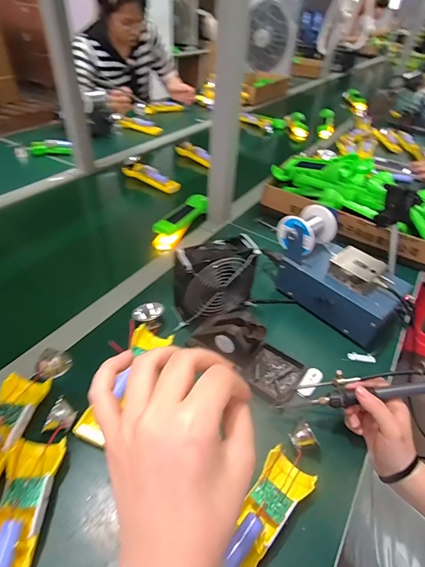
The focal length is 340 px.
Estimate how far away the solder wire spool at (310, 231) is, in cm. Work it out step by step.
Opposite edges: (279, 244), (336, 217)
Real size: about 10.3 cm
Apparent size = sqrt((336 - 279)^2 + (244 - 217)^2) = 63 px
Distance from the camera = focal length * real size / apparent size = 340 * 10.3 / 63 = 55.6 cm
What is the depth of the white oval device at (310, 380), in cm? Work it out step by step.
Opposite edges: (317, 369), (301, 396)
Real size: about 4.5 cm
Apparent size = sqrt((317 - 301)^2 + (396 - 369)^2) = 31 px
Distance from the camera = focal length * real size / apparent size = 340 * 4.5 / 31 = 49.4 cm
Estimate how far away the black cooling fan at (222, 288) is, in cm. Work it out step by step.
Opposite edges: (246, 235), (173, 331)
Real size: about 18.3 cm
Apparent size = sqrt((246 - 173)^2 + (331 - 235)^2) = 121 px
Distance from the camera = focal length * real size / apparent size = 340 * 18.3 / 121 = 51.4 cm
